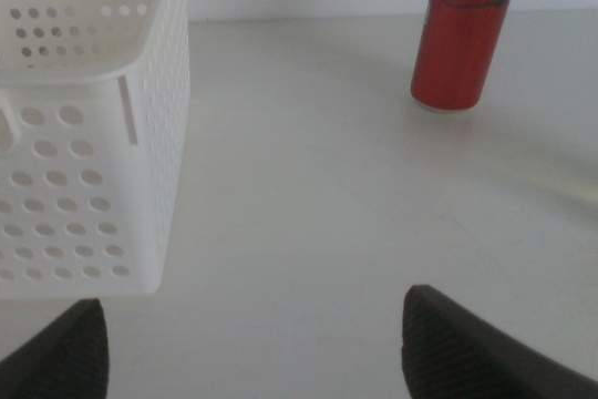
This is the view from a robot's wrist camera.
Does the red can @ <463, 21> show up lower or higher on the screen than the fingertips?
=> Higher.
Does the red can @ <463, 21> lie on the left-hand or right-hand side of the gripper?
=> Right.
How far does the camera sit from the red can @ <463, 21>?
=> Approximately 36.4 cm.
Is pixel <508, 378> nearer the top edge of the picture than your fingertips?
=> No.
